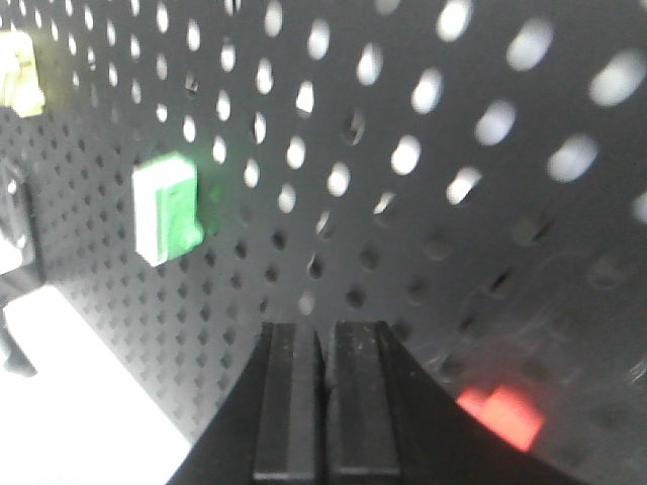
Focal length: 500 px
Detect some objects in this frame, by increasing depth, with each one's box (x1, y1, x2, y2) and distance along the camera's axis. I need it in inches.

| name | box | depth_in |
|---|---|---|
| black perforated board | [0, 0, 647, 484] | 4.9 |
| green block | [132, 153, 204, 267] | 7.7 |

